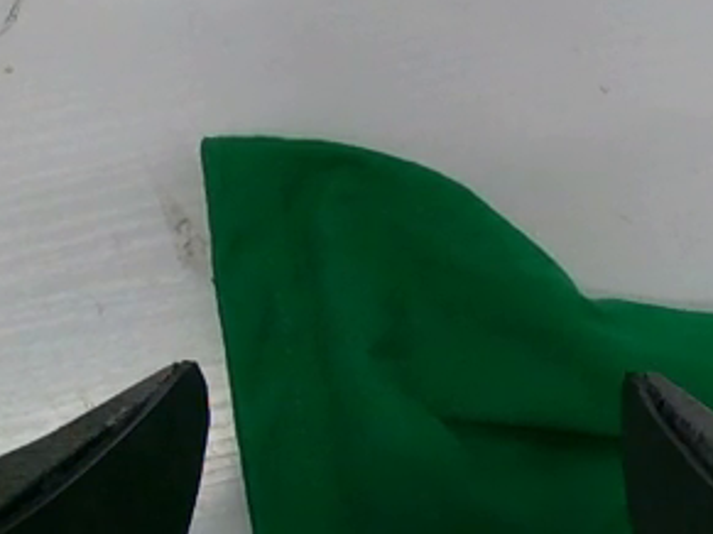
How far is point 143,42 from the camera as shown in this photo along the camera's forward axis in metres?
0.257

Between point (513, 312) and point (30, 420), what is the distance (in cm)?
11.7

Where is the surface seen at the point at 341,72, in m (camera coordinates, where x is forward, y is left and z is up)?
(0.257, 0.003, 0.052)

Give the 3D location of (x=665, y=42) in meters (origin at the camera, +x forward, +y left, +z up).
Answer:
(0.264, -0.087, 0.063)

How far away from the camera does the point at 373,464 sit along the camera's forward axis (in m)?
0.224

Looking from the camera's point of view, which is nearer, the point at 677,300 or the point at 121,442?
the point at 121,442

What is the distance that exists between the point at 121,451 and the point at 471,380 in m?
0.125

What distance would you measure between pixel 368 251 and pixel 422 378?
3.3 cm

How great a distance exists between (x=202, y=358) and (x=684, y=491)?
14.9cm

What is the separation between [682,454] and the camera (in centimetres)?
11.1

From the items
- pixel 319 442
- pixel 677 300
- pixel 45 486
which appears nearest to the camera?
pixel 45 486

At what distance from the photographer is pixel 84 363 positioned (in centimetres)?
23.7

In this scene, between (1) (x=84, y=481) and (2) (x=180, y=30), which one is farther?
(2) (x=180, y=30)

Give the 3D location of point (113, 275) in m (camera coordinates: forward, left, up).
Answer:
(0.242, 0.059, -0.002)

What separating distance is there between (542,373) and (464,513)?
0.124ft

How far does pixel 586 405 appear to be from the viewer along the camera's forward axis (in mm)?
225

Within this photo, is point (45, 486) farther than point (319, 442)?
No

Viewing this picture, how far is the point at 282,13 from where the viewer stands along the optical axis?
0.854 ft

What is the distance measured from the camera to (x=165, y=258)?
0.244 meters

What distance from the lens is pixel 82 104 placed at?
25.2 centimetres

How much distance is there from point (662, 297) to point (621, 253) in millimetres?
16

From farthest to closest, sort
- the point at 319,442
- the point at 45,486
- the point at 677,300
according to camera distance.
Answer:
1. the point at 677,300
2. the point at 319,442
3. the point at 45,486

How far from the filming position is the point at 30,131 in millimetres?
250
